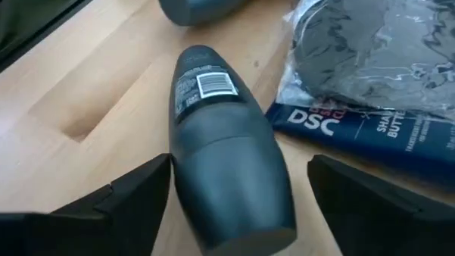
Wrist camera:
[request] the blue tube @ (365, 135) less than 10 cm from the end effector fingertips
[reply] yes
